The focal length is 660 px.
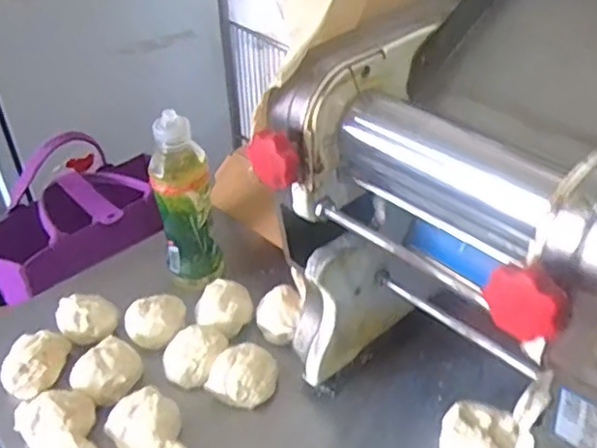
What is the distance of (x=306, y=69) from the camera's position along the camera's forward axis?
0.50 metres

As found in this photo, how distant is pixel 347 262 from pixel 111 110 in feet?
3.12

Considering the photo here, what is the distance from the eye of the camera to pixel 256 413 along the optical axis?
2.228 feet

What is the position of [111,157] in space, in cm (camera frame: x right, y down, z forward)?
(-41.4, -14.7, 145.3)

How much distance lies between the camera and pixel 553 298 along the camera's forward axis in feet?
1.12

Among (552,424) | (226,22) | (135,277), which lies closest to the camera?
(552,424)

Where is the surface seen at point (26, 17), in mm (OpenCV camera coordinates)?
(-493, -372, 1193)

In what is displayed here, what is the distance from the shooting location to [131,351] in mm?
712

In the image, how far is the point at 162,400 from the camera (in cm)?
65.5

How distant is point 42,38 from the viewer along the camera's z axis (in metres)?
1.23

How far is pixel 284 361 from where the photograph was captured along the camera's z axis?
2.372 feet

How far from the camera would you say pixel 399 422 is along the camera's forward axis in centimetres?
66.6

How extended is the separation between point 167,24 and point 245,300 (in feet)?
2.72

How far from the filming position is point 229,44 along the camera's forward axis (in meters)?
1.52

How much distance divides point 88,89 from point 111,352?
807 millimetres

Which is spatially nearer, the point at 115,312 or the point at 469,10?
the point at 469,10

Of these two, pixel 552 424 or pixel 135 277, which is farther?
pixel 135 277

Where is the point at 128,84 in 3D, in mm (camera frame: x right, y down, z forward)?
(-359, -293, 1395)

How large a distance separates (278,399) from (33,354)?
270mm

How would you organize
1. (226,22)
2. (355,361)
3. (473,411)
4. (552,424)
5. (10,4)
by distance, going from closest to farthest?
(552,424)
(473,411)
(355,361)
(10,4)
(226,22)

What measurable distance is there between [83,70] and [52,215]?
429mm

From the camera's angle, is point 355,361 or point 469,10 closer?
point 469,10

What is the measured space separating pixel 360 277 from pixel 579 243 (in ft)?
0.97
